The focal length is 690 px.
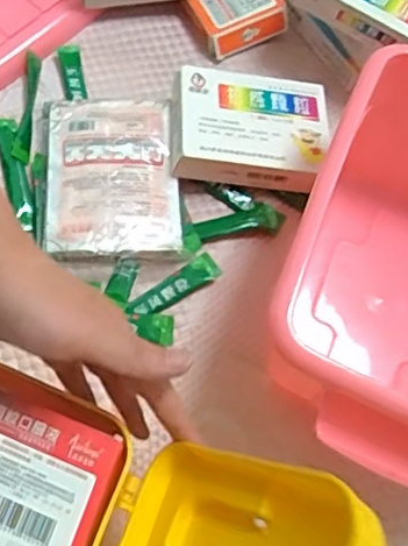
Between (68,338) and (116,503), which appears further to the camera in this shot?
(116,503)

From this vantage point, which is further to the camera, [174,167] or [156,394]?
[174,167]

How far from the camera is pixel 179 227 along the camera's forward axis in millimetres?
582

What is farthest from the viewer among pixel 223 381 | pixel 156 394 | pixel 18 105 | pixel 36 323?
pixel 18 105

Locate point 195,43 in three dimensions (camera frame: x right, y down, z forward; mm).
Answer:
(-7, -233, 678)

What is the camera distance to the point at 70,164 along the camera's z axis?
585mm

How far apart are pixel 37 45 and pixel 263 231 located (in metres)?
0.285

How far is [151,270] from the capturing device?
1.942ft

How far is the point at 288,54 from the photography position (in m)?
0.689

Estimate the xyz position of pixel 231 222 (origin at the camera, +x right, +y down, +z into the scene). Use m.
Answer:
(0.024, -0.045, 0.614)

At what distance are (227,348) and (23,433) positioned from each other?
0.718 feet

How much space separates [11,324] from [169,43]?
421 millimetres

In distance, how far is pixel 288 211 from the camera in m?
0.632

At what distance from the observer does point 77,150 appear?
590 mm

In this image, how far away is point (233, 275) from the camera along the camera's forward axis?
60.3 cm

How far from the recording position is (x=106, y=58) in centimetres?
66.9

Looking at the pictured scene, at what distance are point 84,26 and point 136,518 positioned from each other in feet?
1.533

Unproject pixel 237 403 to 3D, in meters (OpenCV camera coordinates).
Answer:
(0.024, 0.099, 0.569)

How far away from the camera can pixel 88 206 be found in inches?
22.45

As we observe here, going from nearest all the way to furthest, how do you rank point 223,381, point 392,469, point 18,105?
point 392,469 < point 223,381 < point 18,105

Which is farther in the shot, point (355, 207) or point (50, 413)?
point (355, 207)

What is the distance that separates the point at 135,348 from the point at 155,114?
0.312 metres

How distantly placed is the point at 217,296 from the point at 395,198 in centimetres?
17.5
